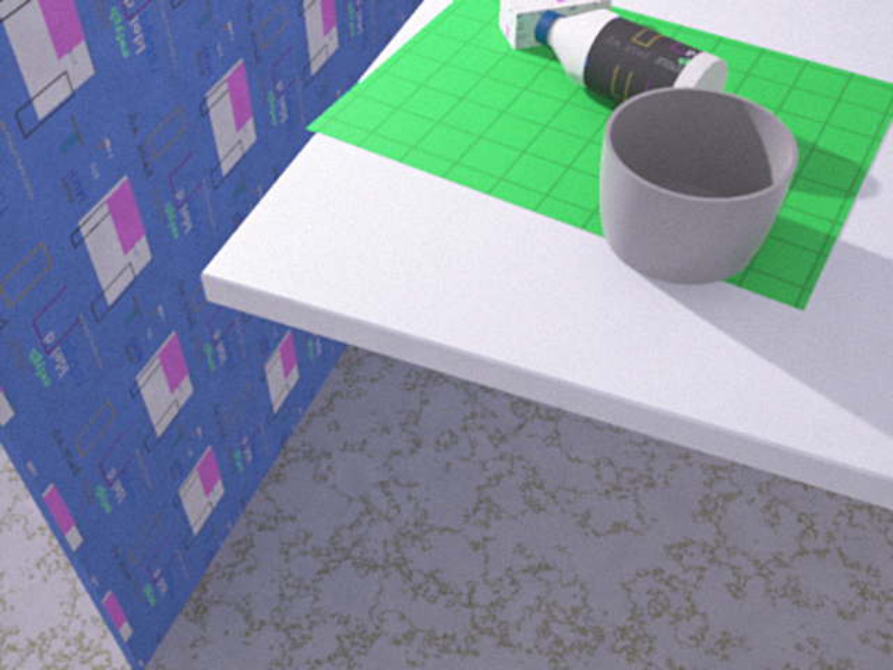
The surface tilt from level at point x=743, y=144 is 87°.
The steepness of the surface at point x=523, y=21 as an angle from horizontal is 90°.
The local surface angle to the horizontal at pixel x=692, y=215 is 89°.
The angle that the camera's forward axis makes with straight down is 42°.
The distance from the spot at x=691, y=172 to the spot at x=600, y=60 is 0.125 metres.
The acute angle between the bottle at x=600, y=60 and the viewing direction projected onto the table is 48°.
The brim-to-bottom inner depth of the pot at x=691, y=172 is 0.078 metres.
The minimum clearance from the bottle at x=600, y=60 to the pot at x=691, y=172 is 0.038 metres.
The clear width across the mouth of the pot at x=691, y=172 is 0.121 metres.
